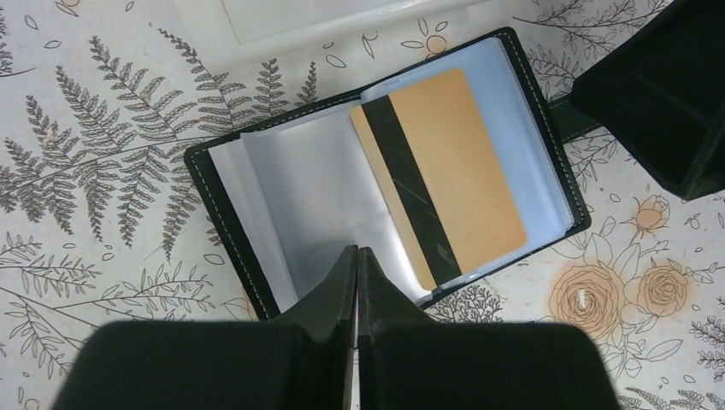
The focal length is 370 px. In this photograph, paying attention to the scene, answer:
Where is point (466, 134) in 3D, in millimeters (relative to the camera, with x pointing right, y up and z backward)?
(45, 33, -160)

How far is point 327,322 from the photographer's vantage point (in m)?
0.076

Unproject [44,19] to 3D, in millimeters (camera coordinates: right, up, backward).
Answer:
(-138, 82, -157)

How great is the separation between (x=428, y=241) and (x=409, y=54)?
3.43 inches

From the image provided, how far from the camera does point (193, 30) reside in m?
0.122

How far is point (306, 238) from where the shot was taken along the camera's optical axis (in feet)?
0.489

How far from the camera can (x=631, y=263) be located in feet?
0.597

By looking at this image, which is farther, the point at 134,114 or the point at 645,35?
the point at 134,114

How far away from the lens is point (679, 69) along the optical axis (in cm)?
11.8

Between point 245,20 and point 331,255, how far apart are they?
0.303 ft

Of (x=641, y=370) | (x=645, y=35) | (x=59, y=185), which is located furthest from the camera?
(x=641, y=370)

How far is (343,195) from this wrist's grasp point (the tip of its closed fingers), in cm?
2.5

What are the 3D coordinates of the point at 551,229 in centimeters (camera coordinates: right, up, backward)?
(8.6, -0.9, -16.7)

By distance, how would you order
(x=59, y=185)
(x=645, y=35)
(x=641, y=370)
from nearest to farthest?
1. (x=645, y=35)
2. (x=59, y=185)
3. (x=641, y=370)

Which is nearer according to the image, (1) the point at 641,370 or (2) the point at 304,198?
(2) the point at 304,198

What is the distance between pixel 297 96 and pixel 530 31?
0.381 ft

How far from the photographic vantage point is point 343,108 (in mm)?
155

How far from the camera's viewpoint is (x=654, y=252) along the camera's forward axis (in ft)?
0.601

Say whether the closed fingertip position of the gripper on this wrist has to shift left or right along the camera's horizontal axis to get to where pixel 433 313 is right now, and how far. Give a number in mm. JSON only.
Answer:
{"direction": "right", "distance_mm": 35}

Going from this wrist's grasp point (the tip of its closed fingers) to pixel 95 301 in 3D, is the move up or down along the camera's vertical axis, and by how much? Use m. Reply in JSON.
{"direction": "down", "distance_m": 0.023}

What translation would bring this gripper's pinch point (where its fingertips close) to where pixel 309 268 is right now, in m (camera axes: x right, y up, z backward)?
(-0.020, -0.006, 0.000)

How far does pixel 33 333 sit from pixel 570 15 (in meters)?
0.287

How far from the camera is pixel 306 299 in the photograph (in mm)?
92

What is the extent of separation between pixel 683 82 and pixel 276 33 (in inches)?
5.42

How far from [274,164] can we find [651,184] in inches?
7.20

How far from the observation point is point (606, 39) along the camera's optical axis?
17.9 cm

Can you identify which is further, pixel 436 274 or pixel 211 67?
pixel 436 274
